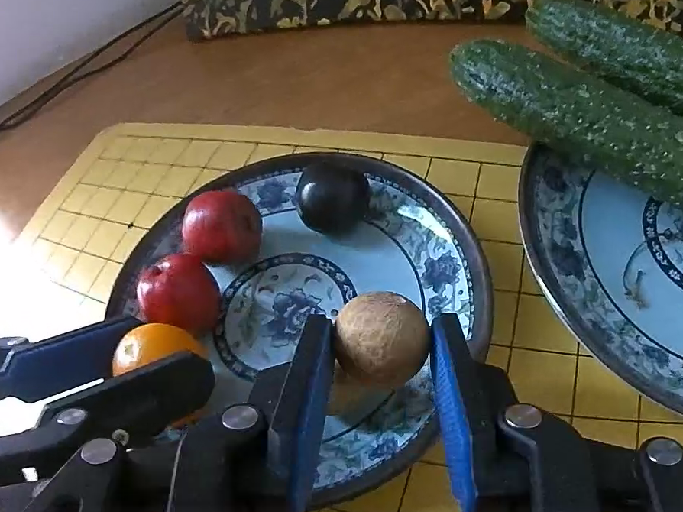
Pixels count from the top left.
Using a camera frame where z increases straight out from the lens, is the z value of the small brown fruit at x=381, y=333 larger than that of the dark glossy round fruit at x=335, y=195?

no

With pixel rows counted downward from the top edge, which has the smaller row number, the small brown fruit at x=381, y=333 or the dark glossy round fruit at x=335, y=195?

the dark glossy round fruit

